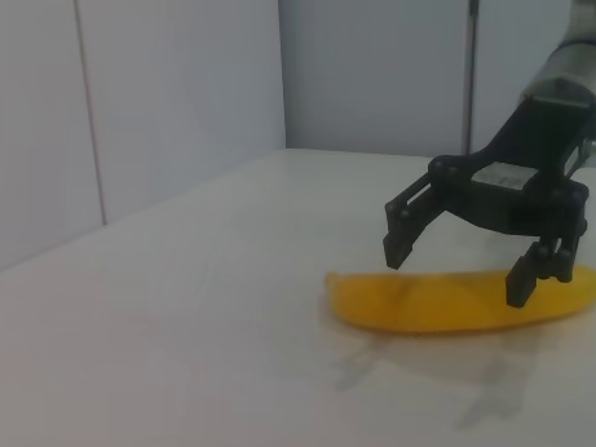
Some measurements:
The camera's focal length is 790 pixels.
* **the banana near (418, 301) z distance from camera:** 49 centimeters
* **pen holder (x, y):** pen holder not visible
